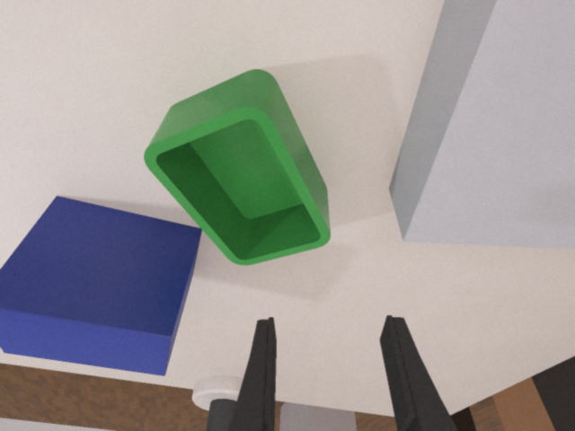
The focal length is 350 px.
forward distance from the fingertips along the tool axis to the box located at (x=97, y=287) (cm) = 5.3
approach-axis distance from the jaw tips to the spot at (x=345, y=124) (cm) = 11.1
the tray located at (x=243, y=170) forward distance from tips along the tool axis (cm) = 11.0
lateral correction for the tray = left
